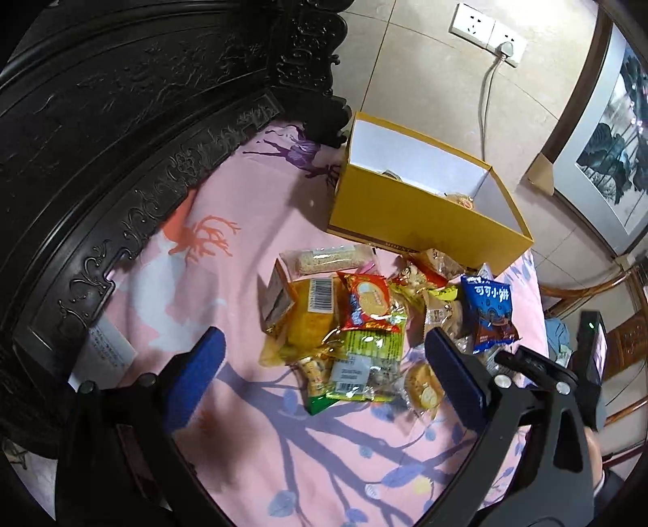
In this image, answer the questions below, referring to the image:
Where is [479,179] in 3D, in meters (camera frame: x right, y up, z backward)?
(0.347, 0.174, -0.457)

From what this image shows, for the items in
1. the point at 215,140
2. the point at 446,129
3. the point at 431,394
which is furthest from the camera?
the point at 446,129

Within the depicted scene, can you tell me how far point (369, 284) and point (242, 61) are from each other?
1.390 feet

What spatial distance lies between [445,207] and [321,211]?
19.2 cm

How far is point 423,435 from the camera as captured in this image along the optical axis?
0.217m

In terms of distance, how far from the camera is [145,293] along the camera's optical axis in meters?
0.244

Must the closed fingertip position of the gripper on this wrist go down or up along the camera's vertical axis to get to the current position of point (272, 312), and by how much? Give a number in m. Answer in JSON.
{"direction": "down", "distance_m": 0.024}

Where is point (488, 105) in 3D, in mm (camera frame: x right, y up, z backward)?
(381, 353, -400)

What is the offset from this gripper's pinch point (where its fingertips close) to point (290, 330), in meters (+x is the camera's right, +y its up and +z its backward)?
(-0.032, -0.036, -0.106)

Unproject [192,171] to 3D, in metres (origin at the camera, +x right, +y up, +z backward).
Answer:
(-0.179, 0.119, -0.293)

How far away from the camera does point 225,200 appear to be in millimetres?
360

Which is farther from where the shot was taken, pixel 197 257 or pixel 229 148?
pixel 229 148

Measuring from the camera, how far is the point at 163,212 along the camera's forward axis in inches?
9.95

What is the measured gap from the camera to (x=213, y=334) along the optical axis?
0.098 m

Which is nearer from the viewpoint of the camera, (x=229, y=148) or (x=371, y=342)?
(x=371, y=342)

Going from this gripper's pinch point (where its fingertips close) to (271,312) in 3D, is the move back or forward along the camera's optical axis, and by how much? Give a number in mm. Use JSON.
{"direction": "forward", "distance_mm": 129}

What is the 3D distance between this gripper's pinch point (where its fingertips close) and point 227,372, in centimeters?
15.0

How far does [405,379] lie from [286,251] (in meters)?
0.217

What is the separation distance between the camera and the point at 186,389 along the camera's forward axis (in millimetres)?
69

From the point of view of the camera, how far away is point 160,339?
22.3 cm

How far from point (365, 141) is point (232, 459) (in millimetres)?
546

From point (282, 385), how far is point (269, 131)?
0.501 metres

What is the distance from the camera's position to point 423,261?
328 mm

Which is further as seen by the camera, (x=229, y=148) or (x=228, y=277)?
(x=229, y=148)

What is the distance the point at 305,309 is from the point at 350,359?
67 millimetres

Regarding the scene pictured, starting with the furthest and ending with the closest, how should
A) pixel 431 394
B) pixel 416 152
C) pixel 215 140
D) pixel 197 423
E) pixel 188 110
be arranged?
pixel 416 152, pixel 215 140, pixel 188 110, pixel 431 394, pixel 197 423

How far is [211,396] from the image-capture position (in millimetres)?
198
